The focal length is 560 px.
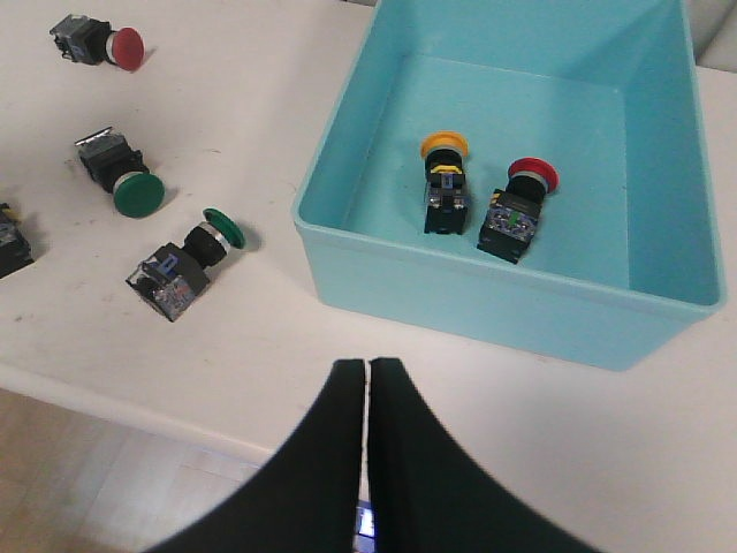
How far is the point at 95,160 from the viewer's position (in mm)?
432

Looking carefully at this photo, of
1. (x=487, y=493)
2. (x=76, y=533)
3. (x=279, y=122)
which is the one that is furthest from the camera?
(x=76, y=533)

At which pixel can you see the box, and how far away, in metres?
(484, 312), 0.349 metres

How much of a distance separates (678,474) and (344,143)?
0.300 m

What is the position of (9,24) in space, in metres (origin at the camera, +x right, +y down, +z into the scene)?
(-0.356, -0.235, 0.556)

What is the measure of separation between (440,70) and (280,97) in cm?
15.4

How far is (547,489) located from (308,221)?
0.214 m

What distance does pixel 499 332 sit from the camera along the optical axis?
1.207 feet

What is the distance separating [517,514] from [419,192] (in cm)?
40.3

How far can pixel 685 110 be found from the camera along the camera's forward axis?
15.38 inches

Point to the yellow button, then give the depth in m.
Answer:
(443, 186), 0.415 m

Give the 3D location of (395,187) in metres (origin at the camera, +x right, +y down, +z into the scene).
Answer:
(0.019, -0.063, 0.458)

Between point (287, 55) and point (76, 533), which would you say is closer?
point (287, 55)

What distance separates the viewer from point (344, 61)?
550 millimetres

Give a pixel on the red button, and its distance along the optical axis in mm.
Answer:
(518, 207), 409 mm

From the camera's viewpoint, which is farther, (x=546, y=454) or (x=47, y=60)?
(x=47, y=60)

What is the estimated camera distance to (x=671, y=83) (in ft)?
1.397

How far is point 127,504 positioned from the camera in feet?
3.335

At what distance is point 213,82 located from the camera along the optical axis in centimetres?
52.6

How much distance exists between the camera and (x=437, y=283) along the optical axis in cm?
33.1
